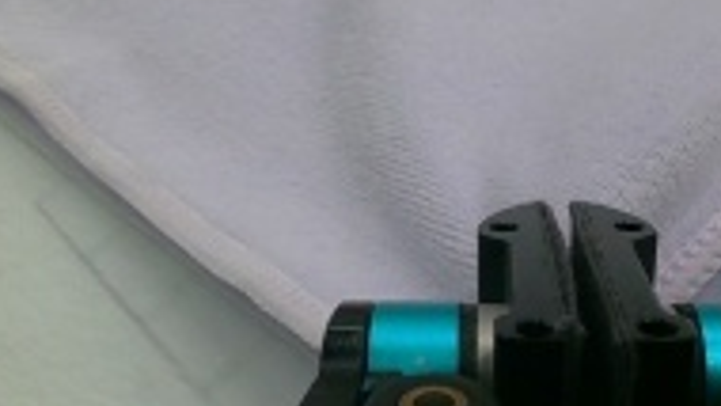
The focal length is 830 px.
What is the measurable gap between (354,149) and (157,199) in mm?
43

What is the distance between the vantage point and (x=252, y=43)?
0.682 feet

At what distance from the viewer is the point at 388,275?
16.4cm

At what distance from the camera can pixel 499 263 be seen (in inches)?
4.16

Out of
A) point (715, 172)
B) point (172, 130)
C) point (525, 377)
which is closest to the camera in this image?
point (525, 377)

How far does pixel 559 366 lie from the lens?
7.8 centimetres

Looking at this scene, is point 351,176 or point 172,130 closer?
point 351,176

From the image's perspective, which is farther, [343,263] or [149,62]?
[149,62]

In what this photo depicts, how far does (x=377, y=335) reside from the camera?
87mm

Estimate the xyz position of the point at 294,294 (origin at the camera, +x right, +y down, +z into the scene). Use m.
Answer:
(-0.011, 0.017, 0.153)

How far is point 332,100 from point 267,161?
2.0 centimetres

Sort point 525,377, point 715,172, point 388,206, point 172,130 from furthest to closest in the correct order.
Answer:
point 172,130
point 388,206
point 715,172
point 525,377

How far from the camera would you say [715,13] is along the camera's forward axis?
17.6cm

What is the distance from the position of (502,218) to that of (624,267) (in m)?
0.027

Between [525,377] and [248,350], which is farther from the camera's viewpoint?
[248,350]

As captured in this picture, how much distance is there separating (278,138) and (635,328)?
124mm

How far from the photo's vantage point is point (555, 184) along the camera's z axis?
161 millimetres

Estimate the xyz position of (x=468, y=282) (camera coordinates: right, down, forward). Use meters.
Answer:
(0.021, 0.015, 0.155)

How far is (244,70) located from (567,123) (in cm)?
8.0

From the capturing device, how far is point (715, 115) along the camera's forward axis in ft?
0.517

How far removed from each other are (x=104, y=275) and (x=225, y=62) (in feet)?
0.193

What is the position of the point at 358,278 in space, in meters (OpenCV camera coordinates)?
(0.000, 0.015, 0.165)

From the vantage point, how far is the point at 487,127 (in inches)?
6.87
